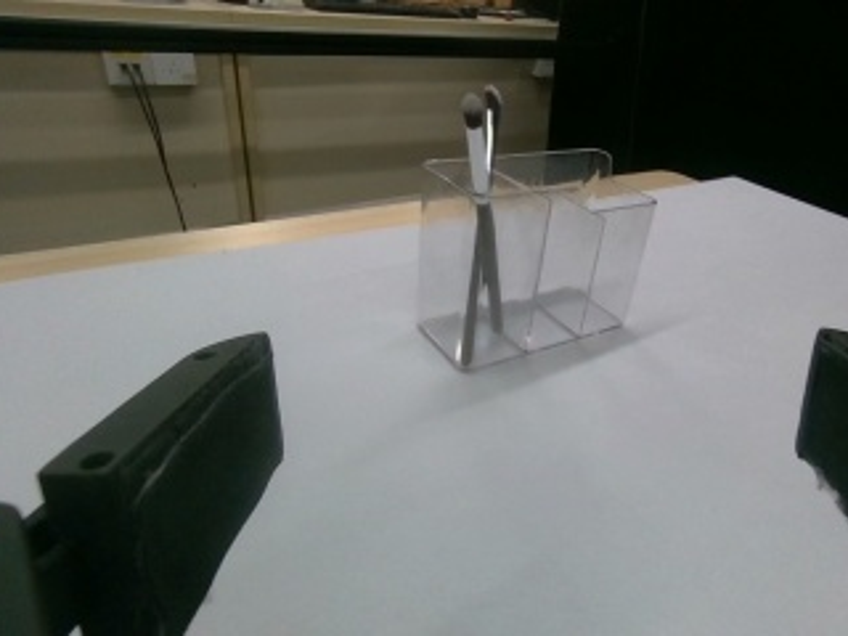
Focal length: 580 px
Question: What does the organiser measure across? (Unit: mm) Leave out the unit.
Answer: 132

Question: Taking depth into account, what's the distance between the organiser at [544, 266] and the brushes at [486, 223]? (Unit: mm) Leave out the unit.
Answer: 49

